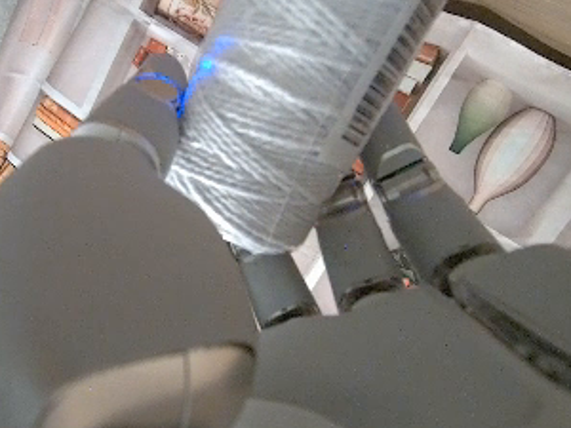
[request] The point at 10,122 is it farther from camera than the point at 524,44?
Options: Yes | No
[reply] Yes
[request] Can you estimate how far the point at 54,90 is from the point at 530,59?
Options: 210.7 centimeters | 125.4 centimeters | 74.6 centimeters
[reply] 74.6 centimeters
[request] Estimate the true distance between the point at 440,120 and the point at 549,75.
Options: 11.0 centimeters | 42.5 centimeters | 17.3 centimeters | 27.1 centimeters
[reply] 11.0 centimeters
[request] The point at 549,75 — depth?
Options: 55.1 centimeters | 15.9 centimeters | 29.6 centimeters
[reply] 55.1 centimeters
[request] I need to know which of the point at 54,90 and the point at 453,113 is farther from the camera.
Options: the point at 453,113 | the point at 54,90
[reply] the point at 54,90
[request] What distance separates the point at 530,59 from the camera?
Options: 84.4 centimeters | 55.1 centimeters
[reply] 55.1 centimeters
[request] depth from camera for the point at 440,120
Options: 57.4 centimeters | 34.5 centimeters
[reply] 57.4 centimeters
